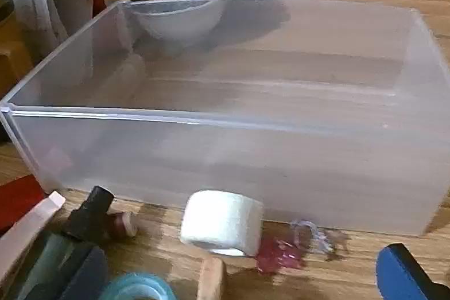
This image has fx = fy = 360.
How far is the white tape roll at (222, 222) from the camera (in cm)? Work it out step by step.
True span: about 3.8 cm
Edges: (182, 216), (261, 229)
Span in the image = sqrt((261 - 182)^2 + (229 - 216)^2) = 80 px
Distance = focal length * true span / span in the image = 360 * 3.8 / 80 = 17.1 cm
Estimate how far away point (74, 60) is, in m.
0.237
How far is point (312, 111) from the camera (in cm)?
26.9
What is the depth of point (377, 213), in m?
0.172
